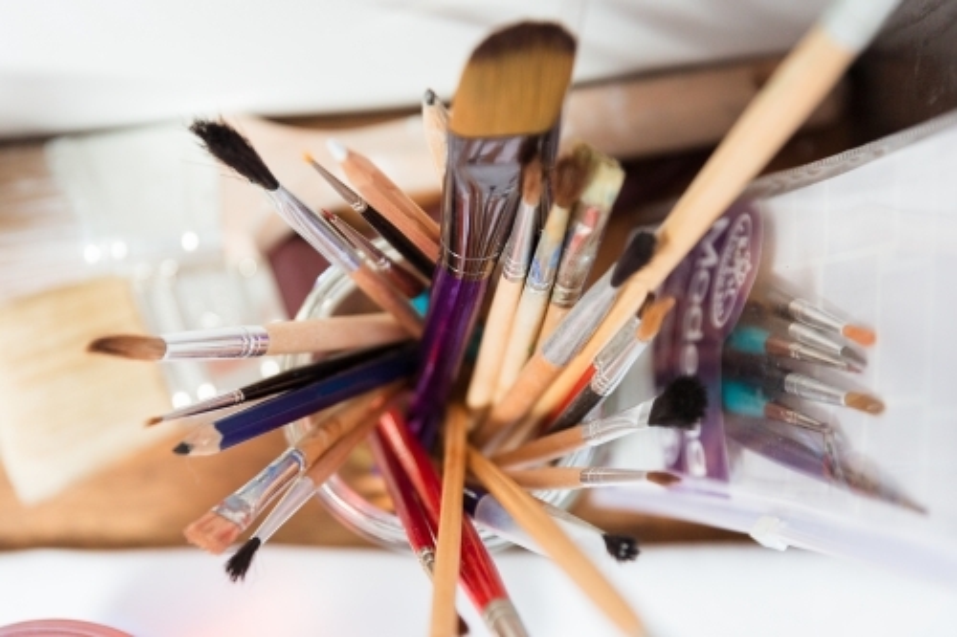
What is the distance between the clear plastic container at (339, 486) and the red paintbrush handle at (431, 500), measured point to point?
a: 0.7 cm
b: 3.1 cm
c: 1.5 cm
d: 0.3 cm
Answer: b: 3.1 cm
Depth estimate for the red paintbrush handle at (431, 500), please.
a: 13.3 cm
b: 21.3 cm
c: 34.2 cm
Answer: c: 34.2 cm
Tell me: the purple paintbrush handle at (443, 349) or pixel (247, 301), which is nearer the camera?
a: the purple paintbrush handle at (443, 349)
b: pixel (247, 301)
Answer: a: the purple paintbrush handle at (443, 349)
